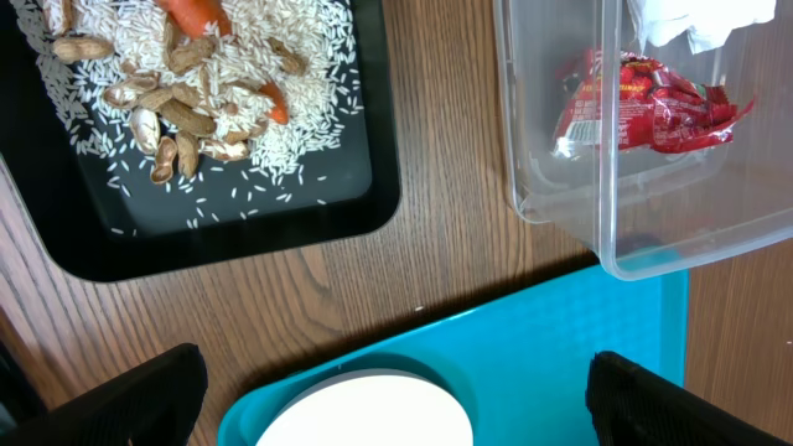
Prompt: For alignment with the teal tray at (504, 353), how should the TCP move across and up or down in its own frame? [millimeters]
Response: 92 to the right, 181 down

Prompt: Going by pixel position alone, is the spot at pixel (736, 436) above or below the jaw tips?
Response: Below.

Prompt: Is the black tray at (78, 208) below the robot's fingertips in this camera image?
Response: No.

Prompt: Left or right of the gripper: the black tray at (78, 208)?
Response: left

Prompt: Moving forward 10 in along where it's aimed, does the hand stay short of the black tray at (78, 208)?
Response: No.

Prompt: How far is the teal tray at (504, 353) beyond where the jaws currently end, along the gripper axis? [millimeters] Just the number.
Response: 193

